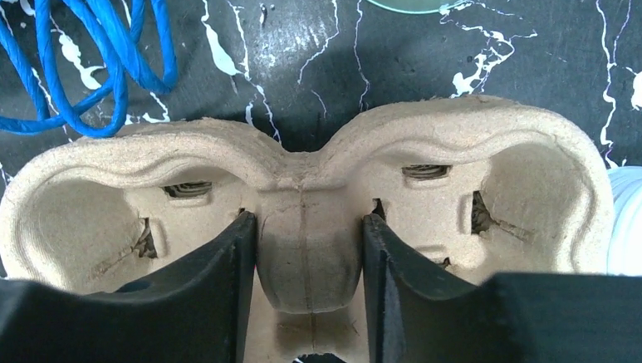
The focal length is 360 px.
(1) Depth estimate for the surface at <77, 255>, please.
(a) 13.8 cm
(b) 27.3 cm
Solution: (a)
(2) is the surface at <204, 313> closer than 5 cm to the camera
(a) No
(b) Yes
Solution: (a)
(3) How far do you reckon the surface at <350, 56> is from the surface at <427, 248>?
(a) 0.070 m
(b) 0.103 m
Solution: (b)
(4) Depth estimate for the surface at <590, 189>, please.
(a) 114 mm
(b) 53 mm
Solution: (a)
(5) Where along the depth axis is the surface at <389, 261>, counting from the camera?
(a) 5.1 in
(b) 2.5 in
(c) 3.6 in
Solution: (c)
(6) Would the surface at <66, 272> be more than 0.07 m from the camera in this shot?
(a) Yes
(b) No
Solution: (a)
